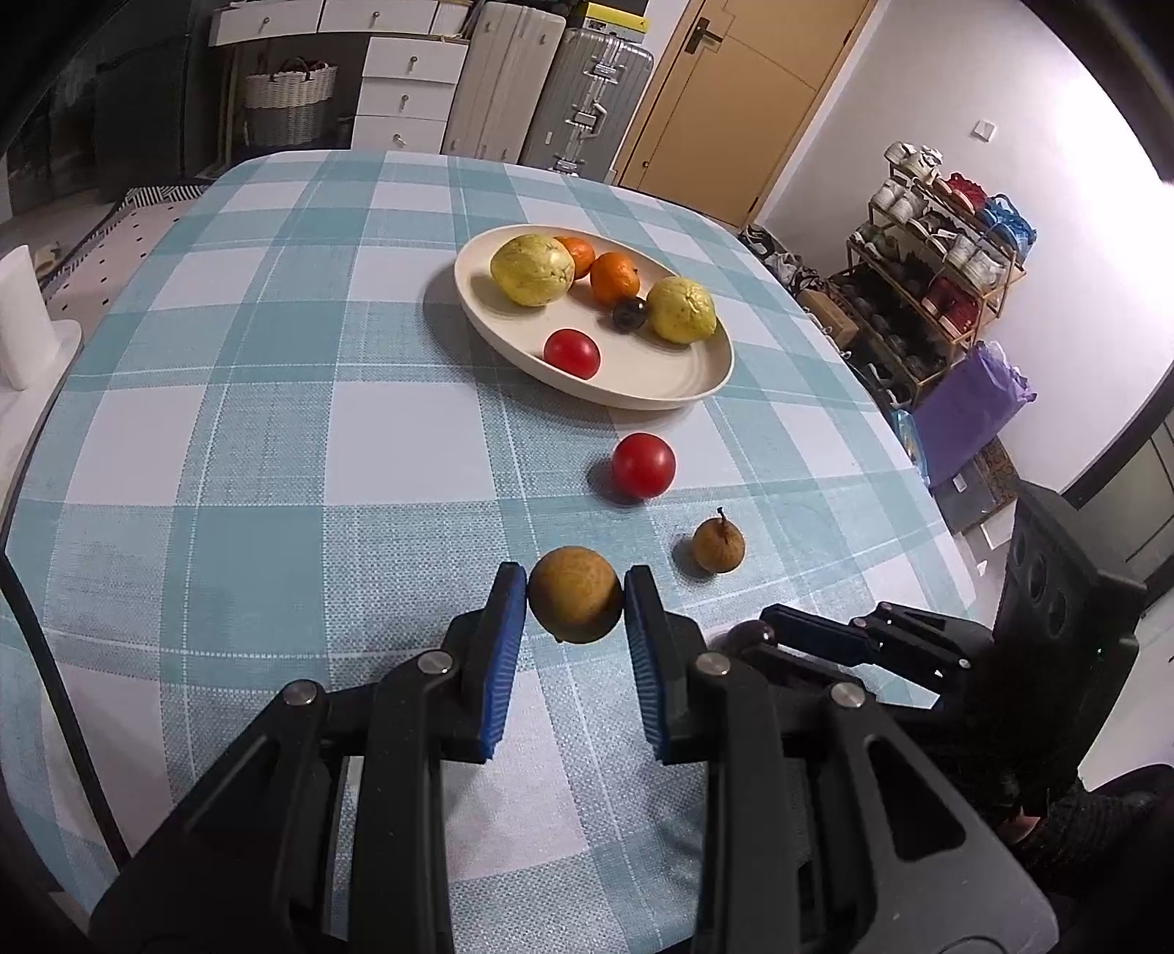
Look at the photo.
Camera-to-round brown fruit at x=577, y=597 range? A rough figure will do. ~111 mm
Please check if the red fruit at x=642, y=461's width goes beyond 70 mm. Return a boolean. False
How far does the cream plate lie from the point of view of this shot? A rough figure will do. ~335 mm
